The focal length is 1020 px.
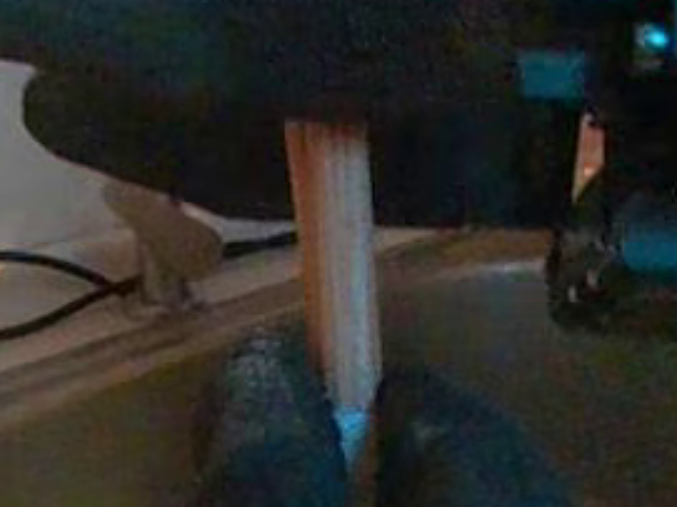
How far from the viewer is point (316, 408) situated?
0.286 feet

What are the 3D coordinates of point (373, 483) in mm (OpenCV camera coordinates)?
(3, 22, 95)

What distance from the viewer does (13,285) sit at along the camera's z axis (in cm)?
51.6

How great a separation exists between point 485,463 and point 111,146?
72 millimetres

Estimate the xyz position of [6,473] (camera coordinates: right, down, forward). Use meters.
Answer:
(-0.143, 0.095, 0.421)

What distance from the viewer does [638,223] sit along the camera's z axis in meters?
0.095

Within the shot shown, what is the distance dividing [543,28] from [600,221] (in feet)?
0.066

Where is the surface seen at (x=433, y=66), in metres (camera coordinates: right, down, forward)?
(0.009, -0.017, 0.095)

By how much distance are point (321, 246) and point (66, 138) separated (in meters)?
0.048

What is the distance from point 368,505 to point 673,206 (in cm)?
4.0

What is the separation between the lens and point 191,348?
50.2cm

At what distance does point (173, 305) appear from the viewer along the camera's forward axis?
0.536 meters

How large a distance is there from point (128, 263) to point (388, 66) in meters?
0.477

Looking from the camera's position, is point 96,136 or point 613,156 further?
point 96,136

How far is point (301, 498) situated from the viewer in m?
0.071

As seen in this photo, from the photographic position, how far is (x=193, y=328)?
0.520 metres

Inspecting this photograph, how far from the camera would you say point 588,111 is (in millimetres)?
97

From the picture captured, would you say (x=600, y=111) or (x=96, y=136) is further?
(x=96, y=136)

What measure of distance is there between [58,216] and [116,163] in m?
0.430

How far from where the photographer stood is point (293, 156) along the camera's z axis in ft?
0.336
